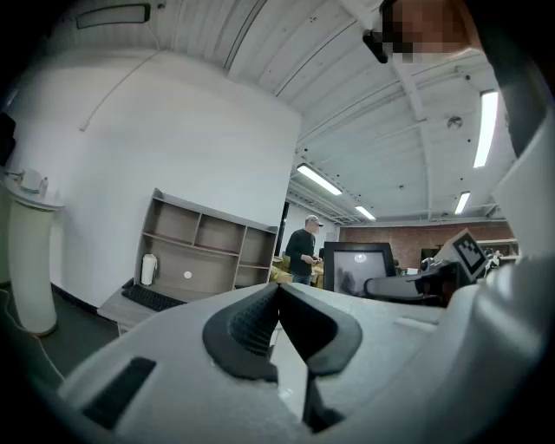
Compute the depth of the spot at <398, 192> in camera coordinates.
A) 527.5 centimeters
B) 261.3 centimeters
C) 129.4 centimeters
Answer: B) 261.3 centimeters
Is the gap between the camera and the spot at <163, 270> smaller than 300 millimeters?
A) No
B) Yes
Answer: A) No
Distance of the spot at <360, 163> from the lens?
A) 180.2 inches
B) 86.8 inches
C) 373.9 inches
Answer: B) 86.8 inches
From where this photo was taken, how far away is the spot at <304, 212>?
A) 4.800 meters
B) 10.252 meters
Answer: A) 4.800 meters
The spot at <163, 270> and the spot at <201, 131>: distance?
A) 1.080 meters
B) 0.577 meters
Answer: A) 1.080 meters
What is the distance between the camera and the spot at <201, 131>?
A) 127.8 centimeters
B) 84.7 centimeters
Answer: B) 84.7 centimeters
